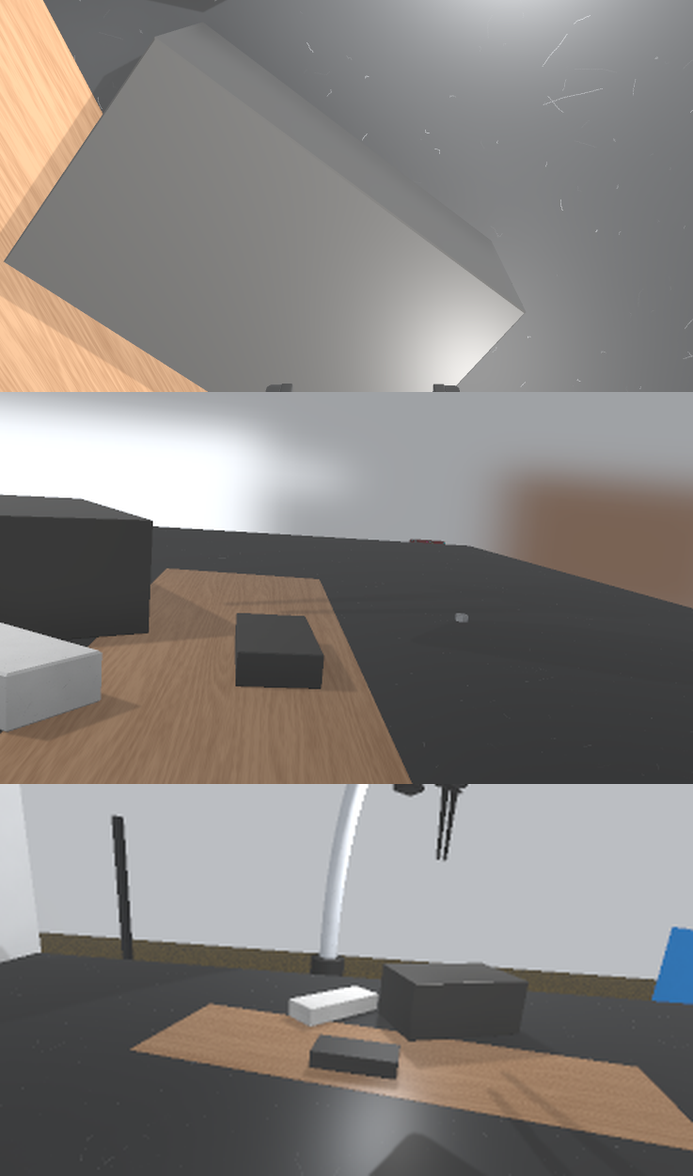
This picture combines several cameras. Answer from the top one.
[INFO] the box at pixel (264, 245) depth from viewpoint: 31.7 centimetres.
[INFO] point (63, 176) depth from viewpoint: 30.9 centimetres.
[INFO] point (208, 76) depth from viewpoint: 29.6 centimetres.
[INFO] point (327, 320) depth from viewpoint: 32.8 centimetres.
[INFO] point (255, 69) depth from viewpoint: 37.0 centimetres.
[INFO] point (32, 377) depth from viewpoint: 44.9 centimetres.
